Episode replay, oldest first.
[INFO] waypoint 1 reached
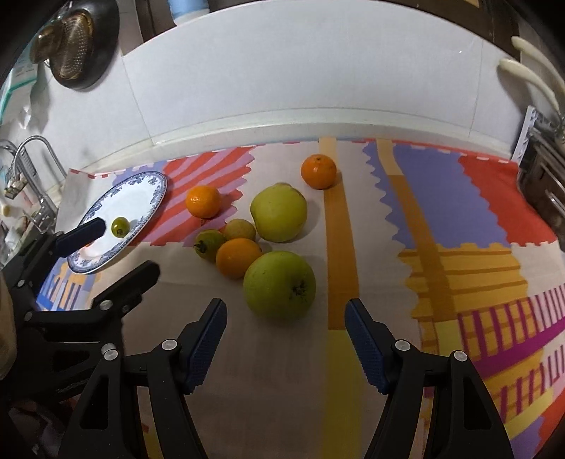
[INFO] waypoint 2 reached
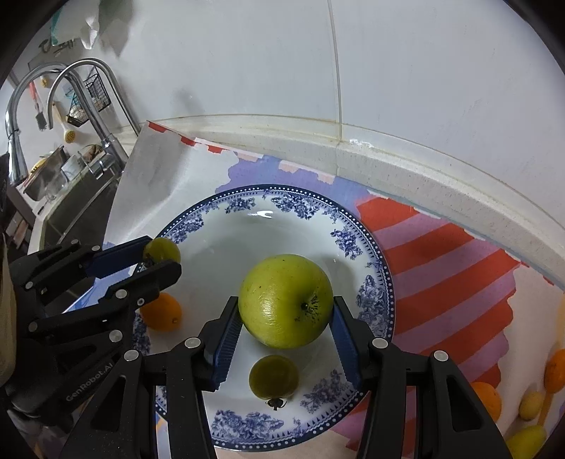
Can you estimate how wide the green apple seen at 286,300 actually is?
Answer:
46 mm
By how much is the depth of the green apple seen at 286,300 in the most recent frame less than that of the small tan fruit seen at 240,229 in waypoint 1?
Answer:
99 mm
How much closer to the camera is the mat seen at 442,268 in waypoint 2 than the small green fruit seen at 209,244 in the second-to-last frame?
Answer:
43 mm
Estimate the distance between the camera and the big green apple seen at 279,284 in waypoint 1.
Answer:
127 mm
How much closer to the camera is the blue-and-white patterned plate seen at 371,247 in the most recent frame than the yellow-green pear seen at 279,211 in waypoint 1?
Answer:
24 mm
